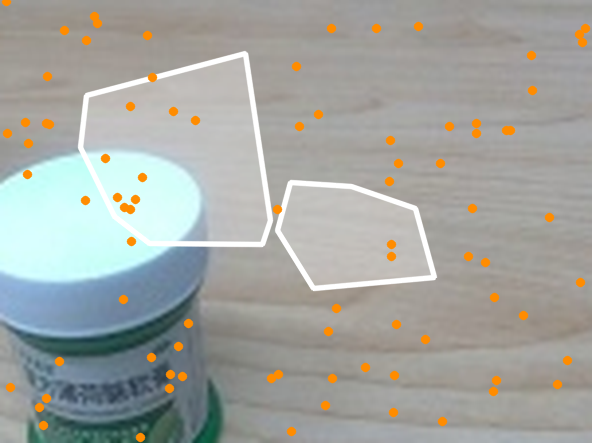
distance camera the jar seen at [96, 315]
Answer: That's 13.5 cm.
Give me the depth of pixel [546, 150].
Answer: About 26.7 cm from the camera.
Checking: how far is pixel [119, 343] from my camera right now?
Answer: About 14.0 cm from the camera.
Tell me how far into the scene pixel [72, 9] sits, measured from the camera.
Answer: I'd say 38.6 cm.
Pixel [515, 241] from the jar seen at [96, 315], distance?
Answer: Looks like 13.0 cm.
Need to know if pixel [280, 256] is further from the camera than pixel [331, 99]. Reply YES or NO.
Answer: NO
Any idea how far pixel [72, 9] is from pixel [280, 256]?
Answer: Estimated: 21.7 cm.
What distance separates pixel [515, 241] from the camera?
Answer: Depth: 22.9 cm.
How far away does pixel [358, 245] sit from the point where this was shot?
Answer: Roughly 22.9 cm.
